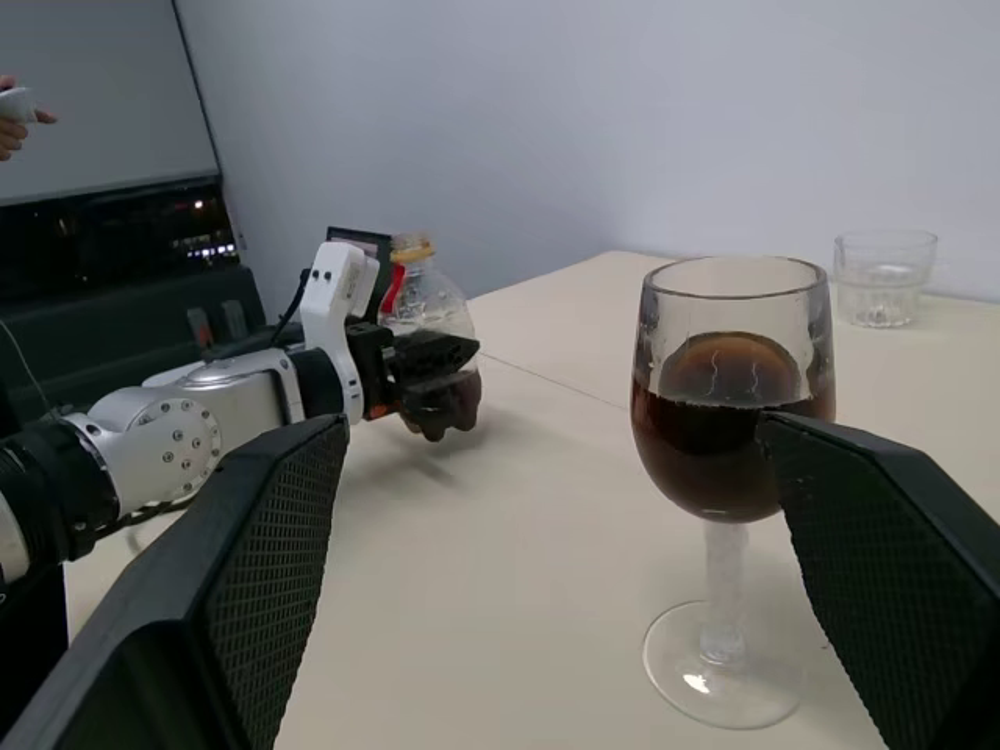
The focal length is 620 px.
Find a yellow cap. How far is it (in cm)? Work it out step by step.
Position in the image: (411, 249)
Opposite edges: (392, 248), (433, 248)
Span in the image = 433 - 392 = 41 px
Real span ≈ 3.0 cm
Distance = focal length · real span / span in the image = 620 · 3.0 / 41 = 45.4 cm
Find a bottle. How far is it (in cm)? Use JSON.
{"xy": [425, 300], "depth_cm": 44.0}
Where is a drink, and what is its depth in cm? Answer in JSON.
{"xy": [699, 452], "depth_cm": 20.6}
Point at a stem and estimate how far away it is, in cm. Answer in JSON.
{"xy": [724, 647], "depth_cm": 27.5}
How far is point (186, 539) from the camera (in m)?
0.064
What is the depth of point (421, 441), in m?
0.495
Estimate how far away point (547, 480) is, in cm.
42.5
